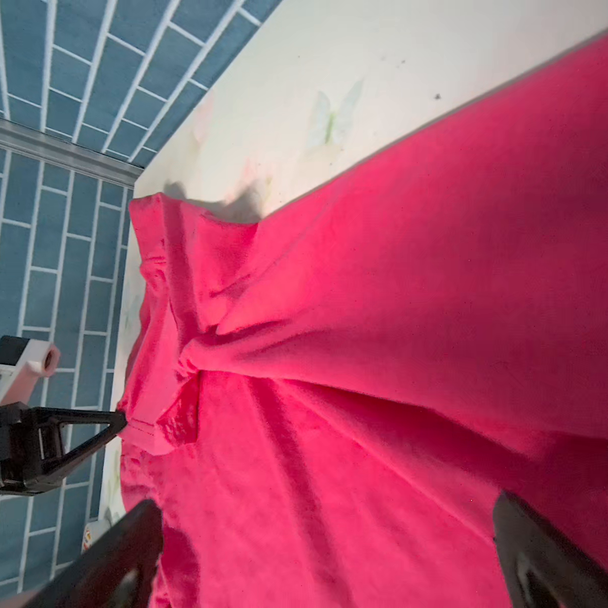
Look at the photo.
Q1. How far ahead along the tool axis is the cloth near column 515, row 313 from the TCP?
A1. 3.0 cm

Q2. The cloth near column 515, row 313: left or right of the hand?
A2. right

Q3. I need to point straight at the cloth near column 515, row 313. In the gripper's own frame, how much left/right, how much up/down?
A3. right by 6.0 cm, up by 4.2 cm

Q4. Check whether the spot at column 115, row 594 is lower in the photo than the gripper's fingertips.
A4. yes

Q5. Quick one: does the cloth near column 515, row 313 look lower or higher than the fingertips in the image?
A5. higher

